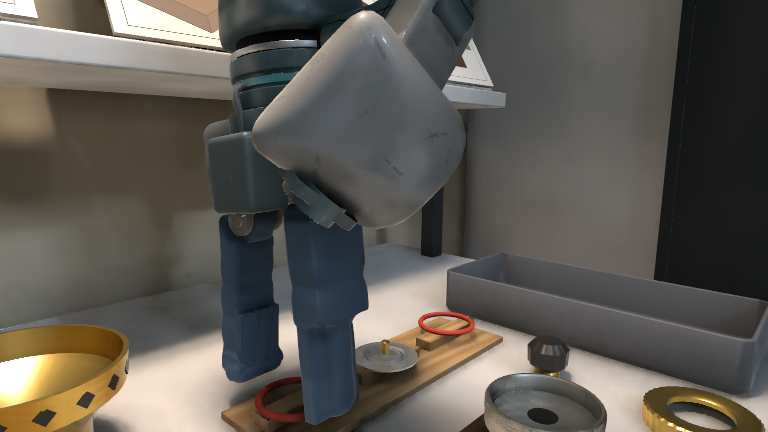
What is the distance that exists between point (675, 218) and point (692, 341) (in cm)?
37.4

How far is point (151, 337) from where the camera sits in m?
0.405

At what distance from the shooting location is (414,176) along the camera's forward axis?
0.179 meters

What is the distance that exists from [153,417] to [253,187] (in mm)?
171

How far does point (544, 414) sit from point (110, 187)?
1.493ft

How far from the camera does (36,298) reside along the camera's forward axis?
0.461 m

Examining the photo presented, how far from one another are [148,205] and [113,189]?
39 mm

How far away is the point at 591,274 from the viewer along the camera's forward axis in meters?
0.482

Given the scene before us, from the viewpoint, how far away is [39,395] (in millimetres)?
262

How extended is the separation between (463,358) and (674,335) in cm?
14.5

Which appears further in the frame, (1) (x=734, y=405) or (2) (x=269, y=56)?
(1) (x=734, y=405)

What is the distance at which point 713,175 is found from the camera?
1.955 feet

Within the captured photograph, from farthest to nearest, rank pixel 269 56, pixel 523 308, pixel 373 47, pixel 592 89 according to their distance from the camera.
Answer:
pixel 592 89, pixel 523 308, pixel 269 56, pixel 373 47

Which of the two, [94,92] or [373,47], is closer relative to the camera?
[373,47]

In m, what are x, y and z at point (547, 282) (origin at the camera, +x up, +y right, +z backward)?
(-0.069, 0.170, -0.514)

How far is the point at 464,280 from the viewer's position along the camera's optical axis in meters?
0.454

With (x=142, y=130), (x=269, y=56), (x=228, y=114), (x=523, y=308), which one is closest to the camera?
(x=269, y=56)

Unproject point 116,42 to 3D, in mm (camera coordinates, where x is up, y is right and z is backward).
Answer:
(101, -155, -288)

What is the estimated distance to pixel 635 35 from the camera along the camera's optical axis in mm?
739

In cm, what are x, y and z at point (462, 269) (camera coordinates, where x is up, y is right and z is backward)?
(-5.3, 7.8, -49.0)

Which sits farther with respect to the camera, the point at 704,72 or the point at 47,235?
the point at 704,72

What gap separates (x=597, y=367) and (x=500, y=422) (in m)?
0.182

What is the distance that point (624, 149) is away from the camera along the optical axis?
76.7cm
